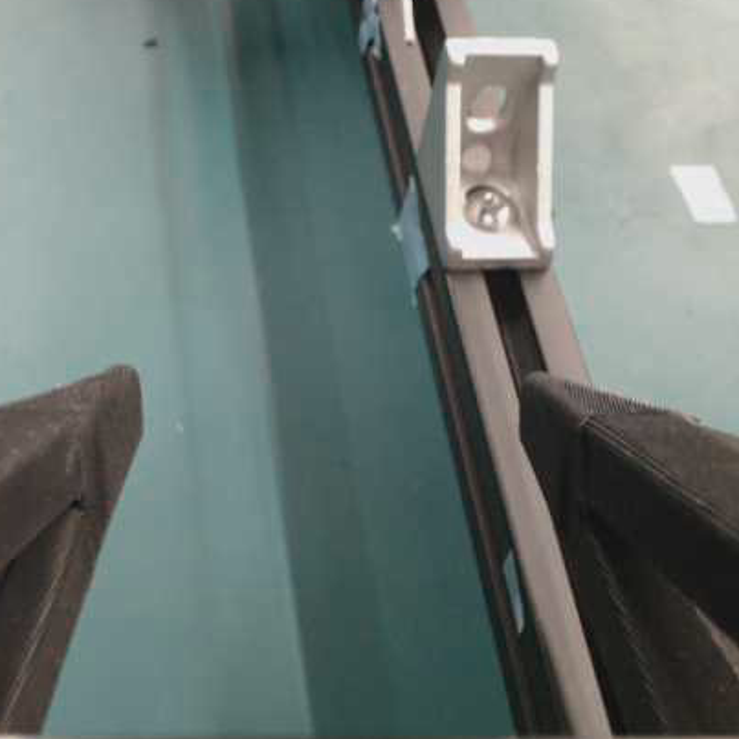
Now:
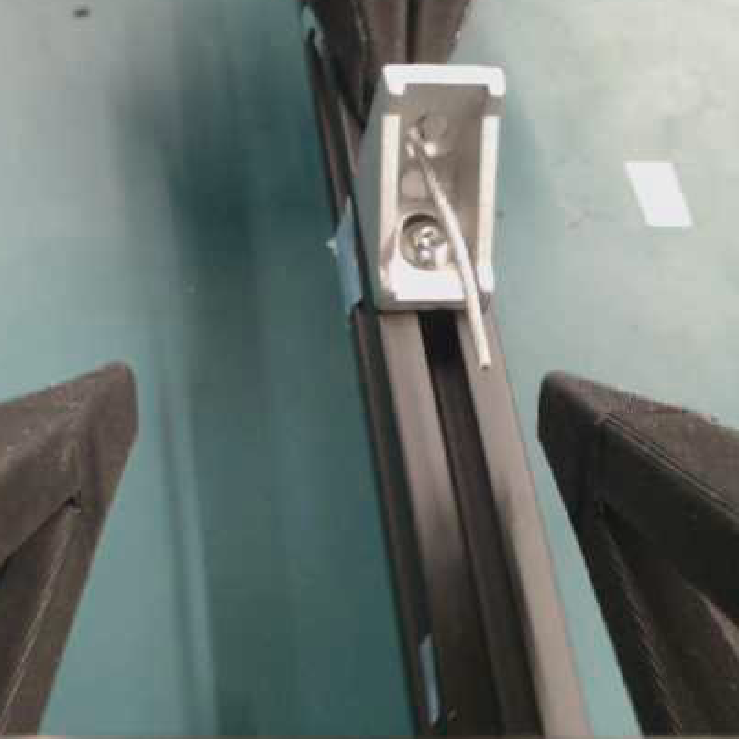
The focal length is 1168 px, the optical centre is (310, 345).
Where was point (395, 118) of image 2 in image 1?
[456, 88]
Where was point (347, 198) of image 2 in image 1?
[410, 178]
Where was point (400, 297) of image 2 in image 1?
[466, 256]
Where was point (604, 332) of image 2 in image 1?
[659, 317]
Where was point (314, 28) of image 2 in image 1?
[372, 36]
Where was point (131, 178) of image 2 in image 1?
[201, 186]
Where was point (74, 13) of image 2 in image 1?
[144, 44]
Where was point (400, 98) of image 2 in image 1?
[462, 67]
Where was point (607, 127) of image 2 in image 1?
[650, 136]
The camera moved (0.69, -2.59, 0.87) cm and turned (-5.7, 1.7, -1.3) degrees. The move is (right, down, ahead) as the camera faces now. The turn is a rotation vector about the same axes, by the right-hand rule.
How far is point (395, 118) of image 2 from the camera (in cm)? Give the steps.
Same point in image 1: (456, 88)
Lens distortion: small
Corrected for the turn = (456, 88) rotated by (5.7, -1.7, 1.3) degrees = (432, -33)
Parallax in y = -33 - 118 = -151 px
Pixels from centre = -33 - 345 = -378 px
Depth = (focal length * move down - pixels from centre * move ahead) / parallax = (1168 * (-2.59) - (-378) * 0.87) / (-151) = (-3025.12 - (-328.86)) / (-151) = -2696.26 / (-151) = 17.9 cm
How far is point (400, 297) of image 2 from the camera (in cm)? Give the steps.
Same point in image 1: (466, 256)
Lens distortion: small
Corrected for the turn = (466, 256) rotated by (5.7, -1.7, 1.3) degrees = (436, 142)
Parallax in y = 142 - 297 = -155 px
Pixels from centre = 142 - 345 = -203 px
Depth = (focal length * move down - pixels from centre * move ahead) / parallax = (1168 * (-2.59) - (-203) * 0.87) / (-155) = (-3025.12 - (-176.61)) / (-155) = -2848.51 / (-155) = 18.4 cm
